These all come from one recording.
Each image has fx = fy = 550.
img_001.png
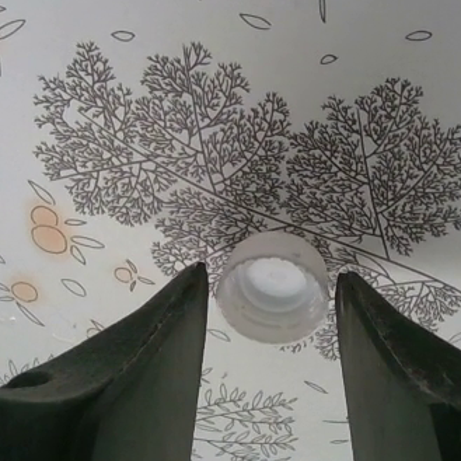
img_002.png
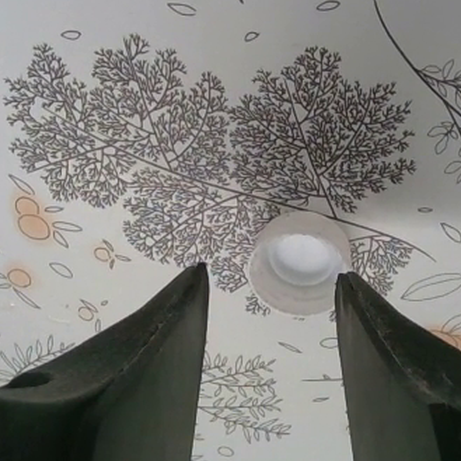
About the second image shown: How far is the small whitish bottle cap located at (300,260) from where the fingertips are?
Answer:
About 1 inch.
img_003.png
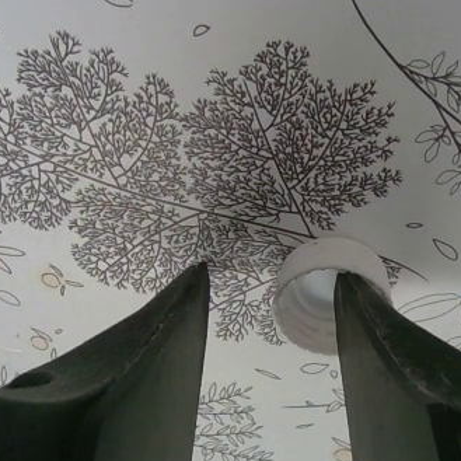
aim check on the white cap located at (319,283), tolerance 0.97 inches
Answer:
Yes.
